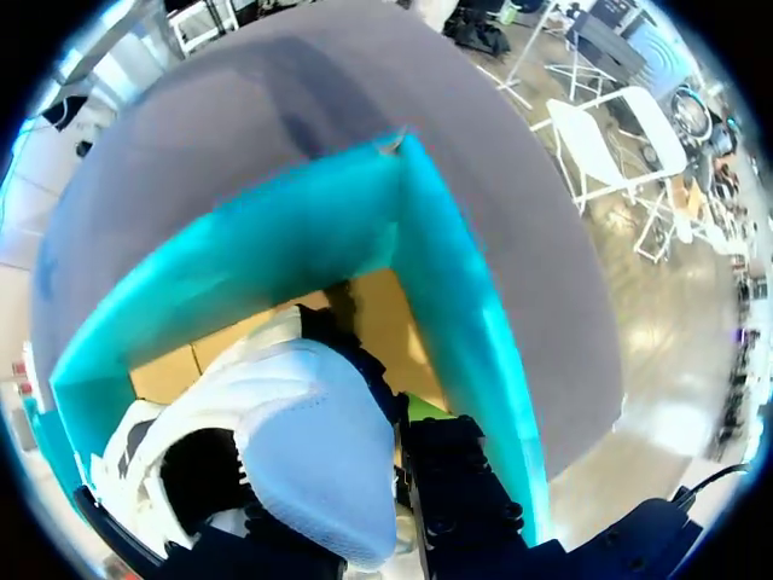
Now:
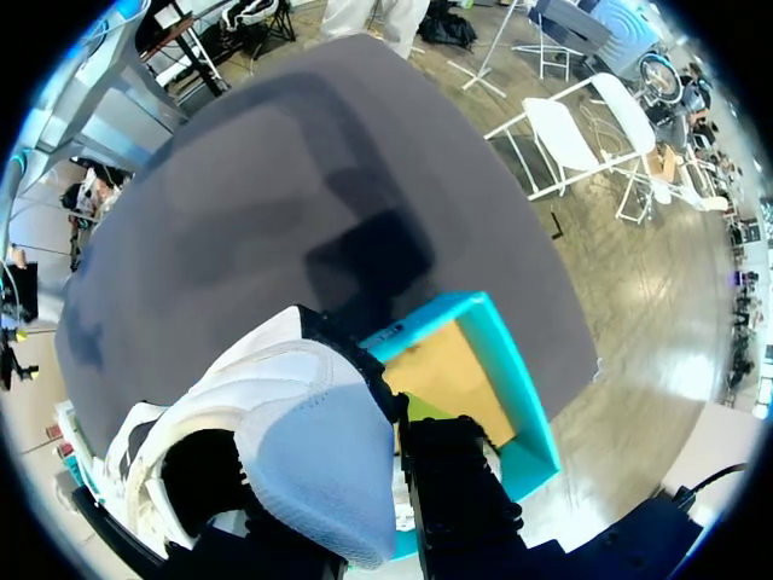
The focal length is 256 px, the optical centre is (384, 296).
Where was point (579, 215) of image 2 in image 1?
[596, 241]
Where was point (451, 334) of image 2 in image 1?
[391, 312]
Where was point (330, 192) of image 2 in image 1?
[270, 108]
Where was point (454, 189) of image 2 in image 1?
[435, 112]
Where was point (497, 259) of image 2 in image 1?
[491, 207]
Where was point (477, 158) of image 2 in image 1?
[474, 91]
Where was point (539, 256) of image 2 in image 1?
[559, 223]
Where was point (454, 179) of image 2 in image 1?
[437, 103]
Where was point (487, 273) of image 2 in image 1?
[472, 225]
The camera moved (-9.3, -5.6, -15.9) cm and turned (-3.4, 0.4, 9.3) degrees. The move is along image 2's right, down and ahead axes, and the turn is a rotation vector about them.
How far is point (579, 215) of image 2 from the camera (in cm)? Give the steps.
Match in image 1: (596, 241)
Lens distortion: too large to triangulate
Depth by eye: about 118.4 cm
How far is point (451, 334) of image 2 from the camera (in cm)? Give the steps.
Match in image 1: (391, 312)
Lens distortion: small
With the camera's turn undone = (391, 312) rotated by (3.4, -0.4, -9.3) degrees = (390, 296)
Parallax in x = 390 - 451 = -61 px
Pixels from centre = 390 - 384 = 6 px
Depth = (focal length * move right - pixels from centre * move ahead) / parallax = (256 * (-9.3) - 6 * (-15.9)) / (-61) = (-2380.8 - (-95.4)) / (-61) = -2285.4 / (-61) = 37.5 cm
